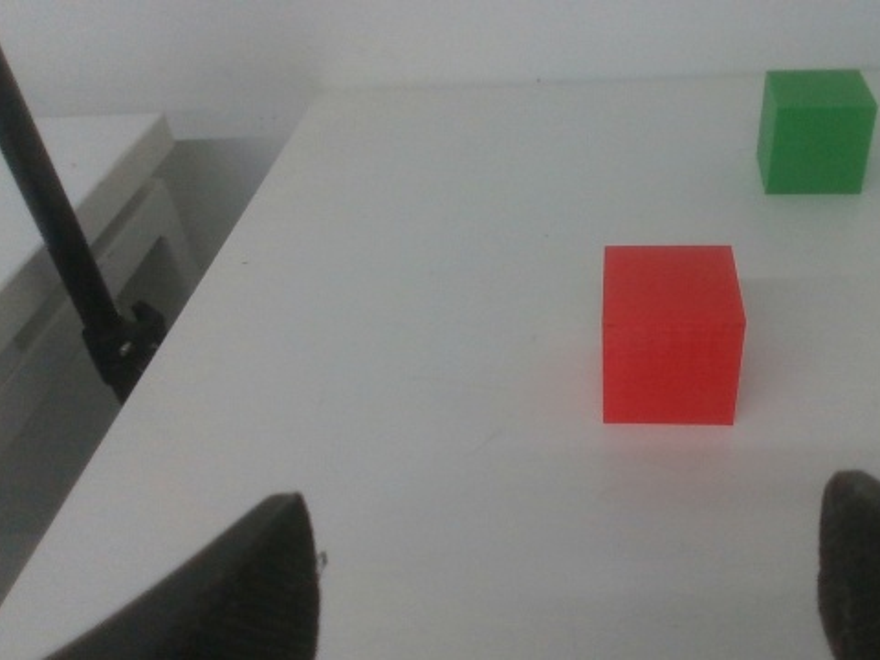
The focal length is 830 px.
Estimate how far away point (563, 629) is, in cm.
24.8
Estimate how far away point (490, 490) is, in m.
0.294
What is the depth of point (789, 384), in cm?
33.0
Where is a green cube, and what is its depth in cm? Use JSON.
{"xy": [818, 110], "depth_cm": 42.2}
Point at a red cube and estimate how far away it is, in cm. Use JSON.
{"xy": [671, 314], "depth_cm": 29.1}
